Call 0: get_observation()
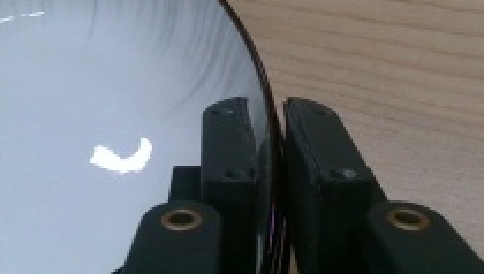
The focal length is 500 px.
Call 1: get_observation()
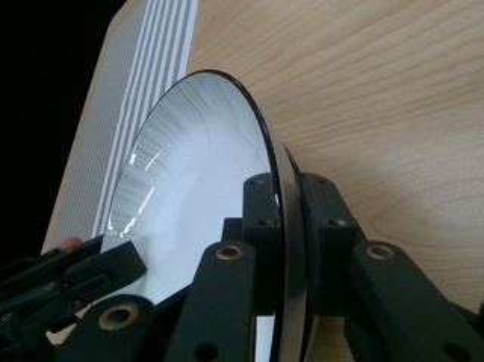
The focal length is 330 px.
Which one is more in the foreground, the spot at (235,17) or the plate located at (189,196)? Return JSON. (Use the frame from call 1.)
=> {"result": "plate located at (189,196)"}
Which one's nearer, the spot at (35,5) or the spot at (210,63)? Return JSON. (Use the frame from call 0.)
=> {"result": "spot at (210,63)"}
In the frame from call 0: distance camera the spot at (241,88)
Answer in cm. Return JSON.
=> {"result_cm": 11}
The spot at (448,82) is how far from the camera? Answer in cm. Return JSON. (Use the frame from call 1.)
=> {"result_cm": 14}
